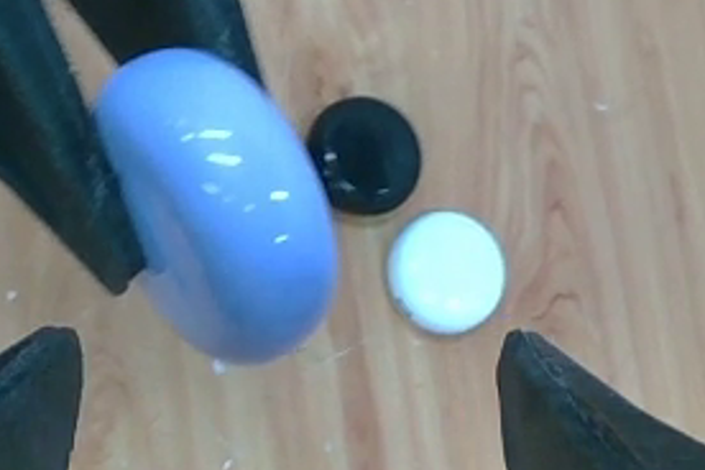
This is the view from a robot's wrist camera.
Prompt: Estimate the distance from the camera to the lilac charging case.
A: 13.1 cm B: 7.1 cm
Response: A

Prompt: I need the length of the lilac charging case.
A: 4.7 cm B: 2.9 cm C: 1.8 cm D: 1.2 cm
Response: A

